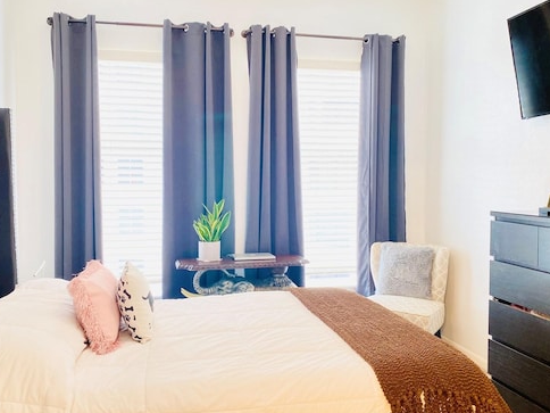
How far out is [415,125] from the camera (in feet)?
13.1

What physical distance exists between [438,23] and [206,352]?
132 inches

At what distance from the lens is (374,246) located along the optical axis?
371 cm

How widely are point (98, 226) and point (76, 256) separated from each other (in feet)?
0.91

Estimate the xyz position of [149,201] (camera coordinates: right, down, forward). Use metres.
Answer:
(-0.99, -0.04, 3.56)

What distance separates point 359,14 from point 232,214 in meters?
2.02

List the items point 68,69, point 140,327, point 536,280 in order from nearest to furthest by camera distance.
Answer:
point 140,327 < point 536,280 < point 68,69

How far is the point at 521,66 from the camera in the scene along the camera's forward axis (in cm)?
275

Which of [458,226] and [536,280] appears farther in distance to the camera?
[458,226]

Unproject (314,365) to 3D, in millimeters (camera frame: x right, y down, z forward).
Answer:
(141, 573, 1643)

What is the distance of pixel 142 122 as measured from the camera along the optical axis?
352 centimetres

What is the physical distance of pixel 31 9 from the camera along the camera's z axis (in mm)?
3280

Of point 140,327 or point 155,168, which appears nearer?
point 140,327

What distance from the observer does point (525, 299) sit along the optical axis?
2.36 meters

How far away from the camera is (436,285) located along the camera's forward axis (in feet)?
11.6

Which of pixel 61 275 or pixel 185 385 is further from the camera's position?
pixel 61 275

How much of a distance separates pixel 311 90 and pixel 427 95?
105 centimetres

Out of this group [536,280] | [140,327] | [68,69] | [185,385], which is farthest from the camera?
[68,69]

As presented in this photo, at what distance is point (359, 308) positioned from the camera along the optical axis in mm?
2354

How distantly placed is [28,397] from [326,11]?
3.45 m

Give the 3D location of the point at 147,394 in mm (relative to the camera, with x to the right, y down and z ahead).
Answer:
(-416, 610, 1484)

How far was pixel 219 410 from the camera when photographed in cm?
149

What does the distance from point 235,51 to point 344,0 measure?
3.45 ft
